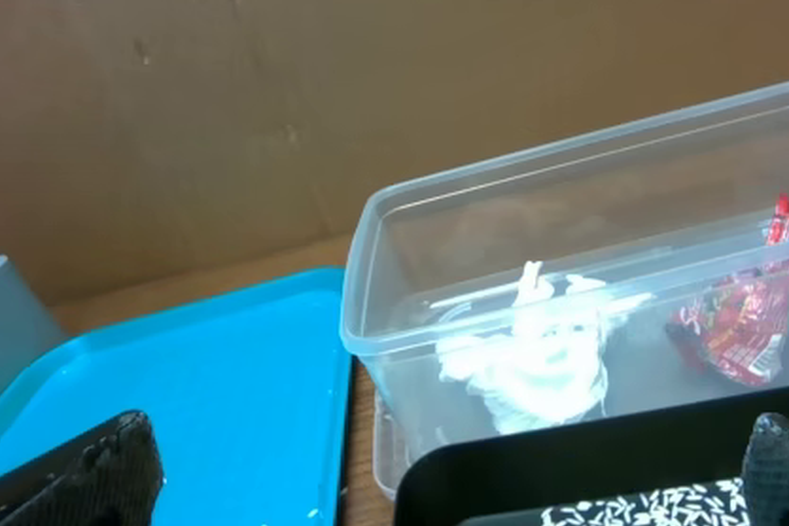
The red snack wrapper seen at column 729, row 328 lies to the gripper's right.
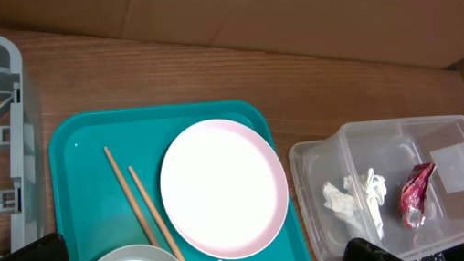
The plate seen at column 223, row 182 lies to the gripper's right.
